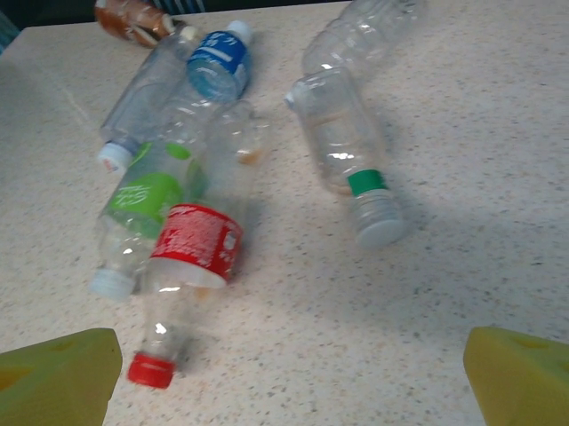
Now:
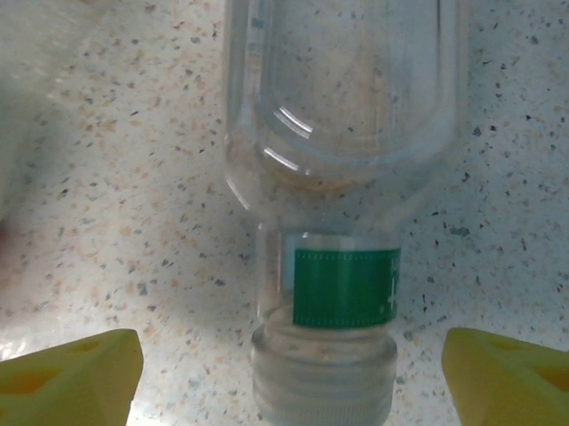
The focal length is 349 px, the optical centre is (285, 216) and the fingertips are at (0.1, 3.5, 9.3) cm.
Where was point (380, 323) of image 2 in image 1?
[382, 188]
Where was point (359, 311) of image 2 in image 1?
[373, 184]
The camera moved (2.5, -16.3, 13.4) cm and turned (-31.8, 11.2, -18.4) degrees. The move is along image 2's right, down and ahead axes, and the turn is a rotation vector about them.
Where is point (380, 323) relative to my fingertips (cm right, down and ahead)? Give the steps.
Match in image 1: (382, 188)
Lens distortion: small
With the camera's turn undone = (382, 188) rotated by (31.8, -11.2, 18.4) degrees = (362, -1)
Disparity in y = -1 - 323 = -324 px
Pixels from centre = -1 - 216 = -217 px
Depth = (focal length * move down - pixels from centre * move ahead) / disparity = (349 * (-16.3) - (-217) * 13.4) / (-324) = (-5688.7 - (-2907.8)) / (-324) = -2780.9 / (-324) = 8.6 cm
Right of the camera = (x - centre x) * depth / focal length = (380 - 285) * 8.6 / 349 = 2.3 cm
Down from the camera = (y - centre y) * depth / focal length = (323 - 216) * 8.6 / 349 = 2.6 cm
Offset = (right, down, depth) - fingertips = (2.3, 2.6, 8.6) - (0.1, 3.5, 9.3) = (2.2, -0.9, -0.7) cm
If I closed now, would that point be between the fingertips? maybe
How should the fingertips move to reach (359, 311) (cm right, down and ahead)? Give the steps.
Match in image 1: (373, 184)
Lens distortion: small
With the camera's turn undone = (373, 184) rotated by (31.8, -11.2, 18.4) degrees = (355, -11)
Disparity in y = -11 - 311 = -322 px
Pixels from centre = -11 - 216 = -227 px
Depth = (focal length * move down - pixels from centre * move ahead) / disparity = (349 * (-16.3) - (-227) * 13.4) / (-322) = (-5688.7 - (-3041.8)) / (-322) = -2646.9 / (-322) = 8.2 cm
Right of the camera = (x - centre x) * depth / focal length = (359 - 285) * 8.2 / 349 = 1.7 cm
Down from the camera = (y - centre y) * depth / focal length = (311 - 216) * 8.2 / 349 = 2.2 cm
Offset = (right, down, depth) - fingertips = (1.7, 2.2, 8.2) - (0.1, 3.5, 9.3) = (1.6, -1.3, -1.1) cm
If I closed now, would that point be between the fingertips? maybe
